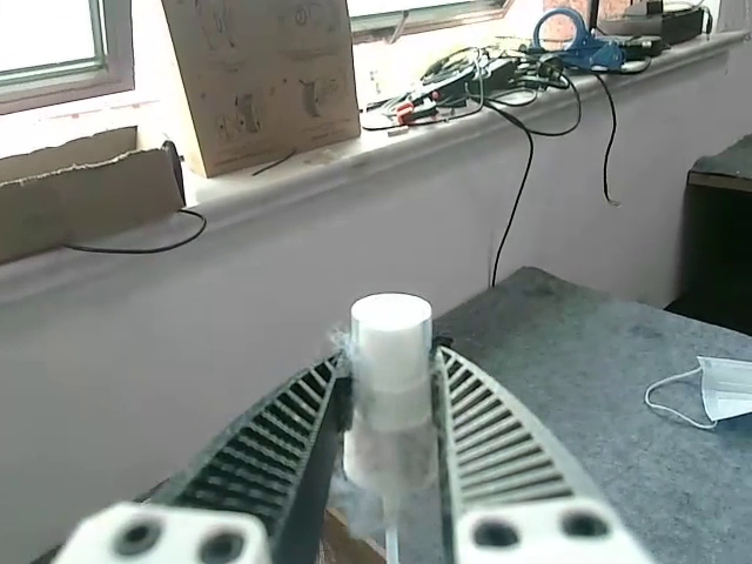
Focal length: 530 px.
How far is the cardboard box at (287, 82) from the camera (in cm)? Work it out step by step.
Physical span ≈ 19.1 cm
Opposite edges: (173, 89), (354, 79)
Apparent span = sqrt((354 - 173)^2 + (89 - 79)^2) = 181 px
Distance = focal length * physical span / apparent span = 530 * 19.1 / 181 = 55.9 cm
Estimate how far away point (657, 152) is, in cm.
100.5
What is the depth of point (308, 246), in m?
0.56
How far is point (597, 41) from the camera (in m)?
0.83
